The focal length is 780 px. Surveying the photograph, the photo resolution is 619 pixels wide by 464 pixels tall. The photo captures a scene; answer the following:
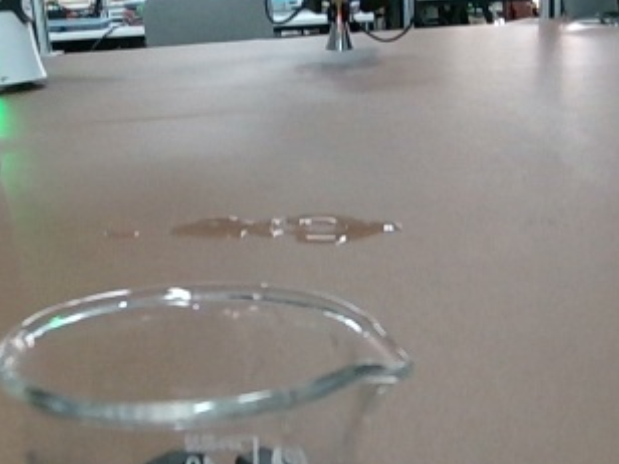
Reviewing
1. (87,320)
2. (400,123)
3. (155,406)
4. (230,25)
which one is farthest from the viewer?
(230,25)

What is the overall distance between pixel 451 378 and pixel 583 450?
2.17 inches

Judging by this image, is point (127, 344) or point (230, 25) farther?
point (230, 25)

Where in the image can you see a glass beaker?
(197,460)

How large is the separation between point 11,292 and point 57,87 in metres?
0.841

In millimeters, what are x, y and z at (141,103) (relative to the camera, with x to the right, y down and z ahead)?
(-206, -158, 936)

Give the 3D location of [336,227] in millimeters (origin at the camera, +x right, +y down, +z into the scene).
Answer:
(15, -3, 442)

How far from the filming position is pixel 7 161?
65.9 cm

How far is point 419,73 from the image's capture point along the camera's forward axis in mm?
1037

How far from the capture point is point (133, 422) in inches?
4.31

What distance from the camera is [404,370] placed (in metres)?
0.225

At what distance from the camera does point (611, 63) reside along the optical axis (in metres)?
1.002

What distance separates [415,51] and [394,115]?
0.580 meters

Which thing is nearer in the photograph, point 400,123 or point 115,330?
point 115,330

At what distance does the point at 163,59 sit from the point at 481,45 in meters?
0.591

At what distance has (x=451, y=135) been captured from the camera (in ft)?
2.142

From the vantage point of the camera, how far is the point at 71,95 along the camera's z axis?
103.7 cm

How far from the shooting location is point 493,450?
24.0 cm
